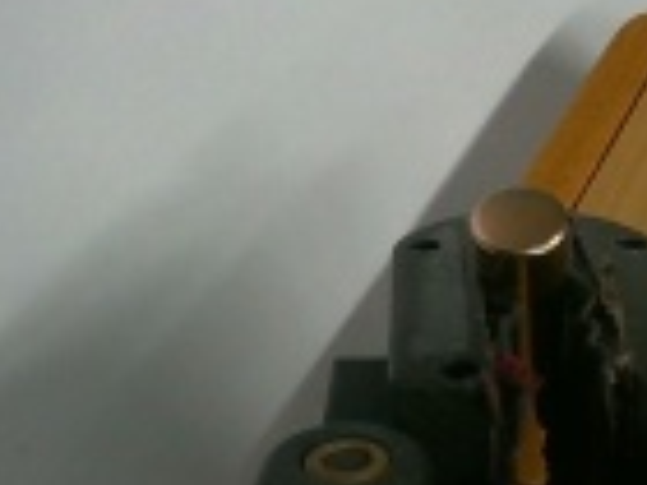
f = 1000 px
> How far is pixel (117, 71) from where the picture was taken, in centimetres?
13.6
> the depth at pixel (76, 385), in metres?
0.121
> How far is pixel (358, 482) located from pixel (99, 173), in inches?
3.0
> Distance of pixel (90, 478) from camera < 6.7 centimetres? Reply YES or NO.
NO
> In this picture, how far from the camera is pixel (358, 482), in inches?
2.5
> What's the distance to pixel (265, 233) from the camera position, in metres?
0.138
